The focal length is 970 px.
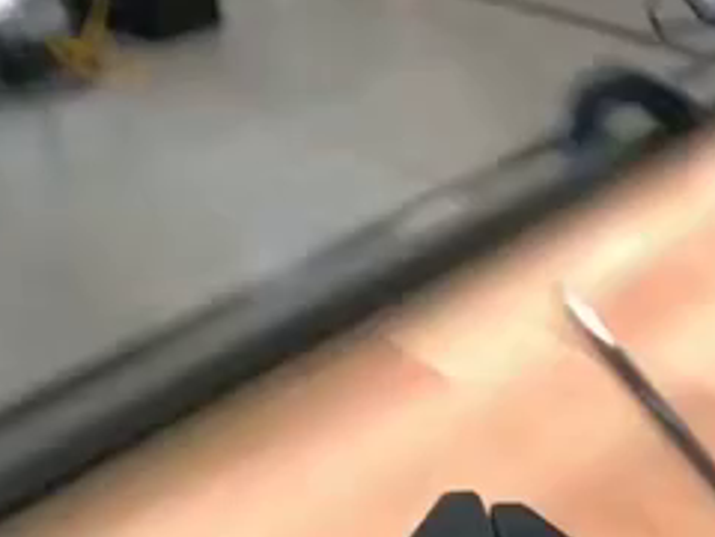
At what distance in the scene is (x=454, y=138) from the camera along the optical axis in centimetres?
252.6

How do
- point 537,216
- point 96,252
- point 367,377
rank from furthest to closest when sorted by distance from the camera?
1. point 96,252
2. point 537,216
3. point 367,377

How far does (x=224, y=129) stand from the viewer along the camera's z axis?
8.541ft

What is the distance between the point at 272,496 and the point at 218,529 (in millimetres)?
23

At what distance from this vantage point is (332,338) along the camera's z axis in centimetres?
41.9

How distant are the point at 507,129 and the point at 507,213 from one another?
2.137m

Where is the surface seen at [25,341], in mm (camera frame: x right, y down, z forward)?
(-617, 140, 1829)

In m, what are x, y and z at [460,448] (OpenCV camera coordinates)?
(0.039, 0.068, 0.359)

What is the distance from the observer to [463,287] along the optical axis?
0.452 meters

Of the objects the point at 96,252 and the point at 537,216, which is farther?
the point at 96,252

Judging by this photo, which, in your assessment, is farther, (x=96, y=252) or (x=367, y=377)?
(x=96, y=252)

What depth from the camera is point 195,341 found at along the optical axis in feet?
1.337

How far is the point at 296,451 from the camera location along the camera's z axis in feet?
1.185

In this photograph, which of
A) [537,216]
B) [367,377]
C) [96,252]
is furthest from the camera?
[96,252]

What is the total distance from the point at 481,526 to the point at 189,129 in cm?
258.3

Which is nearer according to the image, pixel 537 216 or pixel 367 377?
pixel 367 377

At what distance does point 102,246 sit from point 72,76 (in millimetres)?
990

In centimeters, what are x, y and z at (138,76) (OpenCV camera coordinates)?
(-63.0, -54.9, 291.1)

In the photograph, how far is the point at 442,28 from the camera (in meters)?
3.207

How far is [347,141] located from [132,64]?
85.1 centimetres

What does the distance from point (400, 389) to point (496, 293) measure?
0.269 ft

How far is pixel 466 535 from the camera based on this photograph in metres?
0.091

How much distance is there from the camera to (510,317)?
430mm
